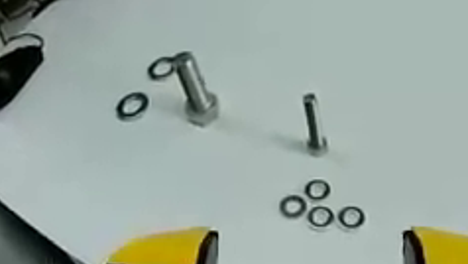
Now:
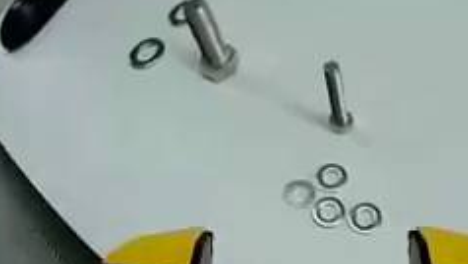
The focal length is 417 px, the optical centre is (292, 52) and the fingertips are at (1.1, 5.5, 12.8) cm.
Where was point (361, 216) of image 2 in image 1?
[347, 217]
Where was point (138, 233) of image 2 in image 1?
[143, 233]
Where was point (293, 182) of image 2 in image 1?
[287, 197]
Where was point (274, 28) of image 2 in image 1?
[252, 73]
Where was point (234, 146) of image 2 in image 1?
[228, 176]
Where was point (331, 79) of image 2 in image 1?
[310, 109]
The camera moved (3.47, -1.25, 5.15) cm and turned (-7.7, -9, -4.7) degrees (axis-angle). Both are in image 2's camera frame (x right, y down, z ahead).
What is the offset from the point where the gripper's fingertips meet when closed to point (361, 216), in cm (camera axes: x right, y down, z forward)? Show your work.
In image 1: (347, 217)
Lens distortion: large, but it mostly cancels out here
Corrected for the turn = (347, 217) rotated by (7.7, 9, 4.7) degrees = (400, 166)
Parallax in y = 166 − 216 = -50 px
Pixels from centre = 166 − 52 = 114 px
Depth = (focal length × move down − pixels from centre × move ahead) / parallax = (417 × (-1.25) − 114 × 5.15) / (-50) = (-521.25 − 587.1) / (-50) = -1108.35 / (-50) = 22.2 cm
Right of the camera ≈ 3.9 cm
Down from the camera ≈ 9.3 cm
Offset = (right, down, depth) − fingertips = (3.9, 9.3, 22.2) − (1.1, 5.5, 12.8) = (2.8, 3.8, 9.4) cm
Between the fingers? no
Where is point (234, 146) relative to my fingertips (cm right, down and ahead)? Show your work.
In image 1: (228, 176)
Lens distortion: small
Corrected for the turn = (228, 176) rotated by (7.7, 9, 4.7) degrees = (288, 113)
Parallax in x = 288 − 234 = 54 px
Pixels from centre = 288 − 292 = -4 px
Depth = (focal length × move right − pixels from centre × move ahead) / parallax = (417 × 3.47 − (-4) × 5.15) / 54 = (1446.99 − (-20.6)) / 54 = 1467.59 / 54 = 27.2 cm
Right of the camera ≈ -3.9 cm
Down from the camera ≈ 6.3 cm
Offset = (right, down, depth) − fingertips = (-3.9, 6.3, 27.2) − (1.1, 5.5, 12.8) = (-5.0, 0.8, 14.4) cm
Between the fingers? no
